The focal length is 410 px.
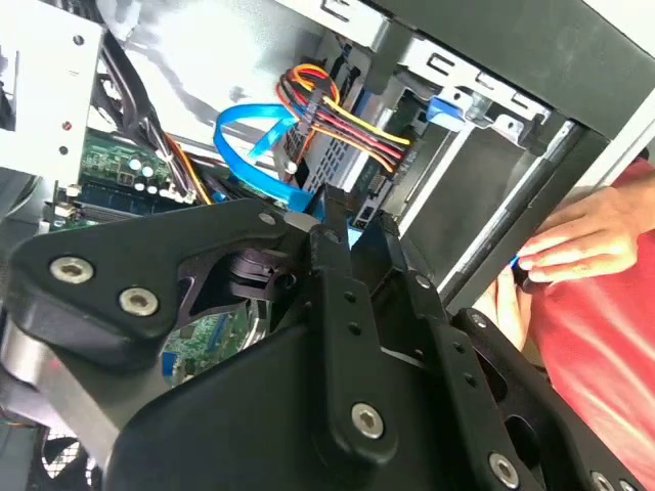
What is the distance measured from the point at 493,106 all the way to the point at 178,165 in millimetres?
184

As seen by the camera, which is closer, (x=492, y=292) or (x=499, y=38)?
(x=499, y=38)

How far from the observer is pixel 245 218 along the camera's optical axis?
0.10 m

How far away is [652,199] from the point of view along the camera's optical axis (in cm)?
46.6

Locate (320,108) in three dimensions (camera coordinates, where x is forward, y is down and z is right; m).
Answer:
(0.177, -0.059, -0.002)

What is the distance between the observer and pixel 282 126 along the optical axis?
258 millimetres

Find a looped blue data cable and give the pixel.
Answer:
(251, 133)

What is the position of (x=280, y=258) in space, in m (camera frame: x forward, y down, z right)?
(0.112, 0.004, -0.012)

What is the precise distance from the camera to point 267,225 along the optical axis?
10.8cm

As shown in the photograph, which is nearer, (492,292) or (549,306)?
(492,292)

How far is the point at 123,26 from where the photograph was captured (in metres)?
0.21

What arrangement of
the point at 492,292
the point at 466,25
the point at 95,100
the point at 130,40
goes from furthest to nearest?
the point at 492,292 → the point at 130,40 → the point at 95,100 → the point at 466,25

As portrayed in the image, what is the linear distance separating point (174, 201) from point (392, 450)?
297mm

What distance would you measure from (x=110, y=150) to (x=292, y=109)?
0.593ft

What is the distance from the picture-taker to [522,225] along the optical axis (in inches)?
8.47

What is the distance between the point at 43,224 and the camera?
323 mm

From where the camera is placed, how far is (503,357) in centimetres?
10.6

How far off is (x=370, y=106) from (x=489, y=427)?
0.541ft
